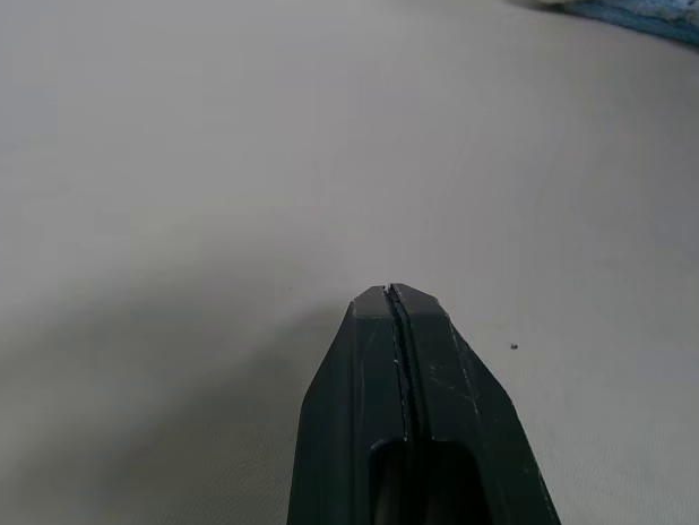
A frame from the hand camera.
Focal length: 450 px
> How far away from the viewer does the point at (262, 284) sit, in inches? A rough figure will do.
Looks like 5 inches.
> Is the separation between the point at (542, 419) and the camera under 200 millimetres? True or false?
true
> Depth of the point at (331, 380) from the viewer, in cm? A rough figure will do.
Roughly 7 centimetres.
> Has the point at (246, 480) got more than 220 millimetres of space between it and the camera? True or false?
false
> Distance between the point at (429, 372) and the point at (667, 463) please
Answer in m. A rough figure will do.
Roughly 0.08 metres in a straight line.
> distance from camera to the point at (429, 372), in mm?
The depth is 65 millimetres.
